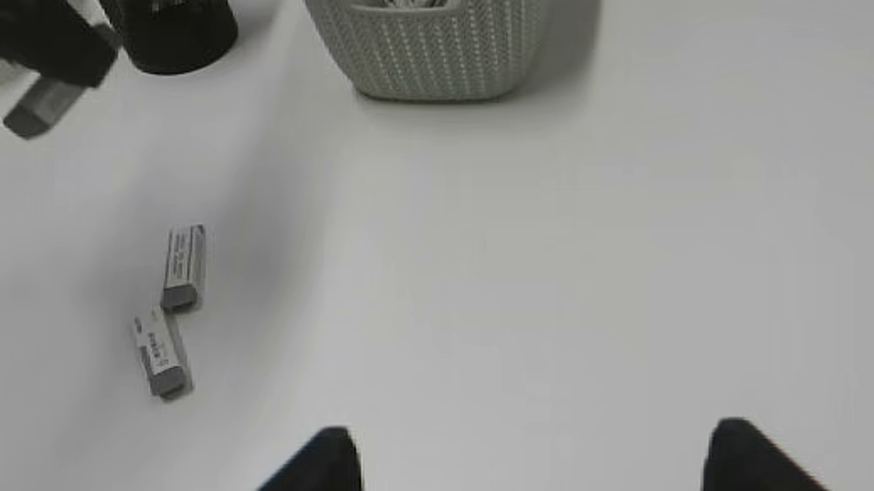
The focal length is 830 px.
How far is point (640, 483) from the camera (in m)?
0.36
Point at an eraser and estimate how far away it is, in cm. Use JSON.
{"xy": [186, 269], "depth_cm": 44.6}
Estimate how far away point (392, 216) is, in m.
0.47
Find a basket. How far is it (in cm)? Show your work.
Location: (466, 49)
Endpoints: (314, 21), (544, 21)
Size in the image = 544 - 314 = 230 px
True size ~ 13.7 cm
Depth = focal length * true size / size in the image = 830 * 13.7 / 230 = 49.4 cm
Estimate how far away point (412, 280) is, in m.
0.44
